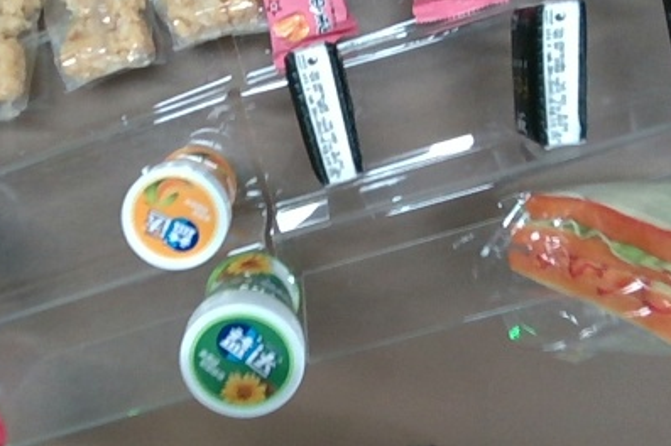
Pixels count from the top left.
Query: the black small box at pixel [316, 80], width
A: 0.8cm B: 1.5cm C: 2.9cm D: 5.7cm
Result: C: 2.9cm
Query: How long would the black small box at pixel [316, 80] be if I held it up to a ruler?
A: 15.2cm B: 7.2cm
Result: B: 7.2cm
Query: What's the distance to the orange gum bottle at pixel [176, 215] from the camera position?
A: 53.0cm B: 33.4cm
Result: B: 33.4cm
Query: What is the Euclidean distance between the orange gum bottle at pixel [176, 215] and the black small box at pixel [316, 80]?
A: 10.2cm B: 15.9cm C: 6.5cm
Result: A: 10.2cm
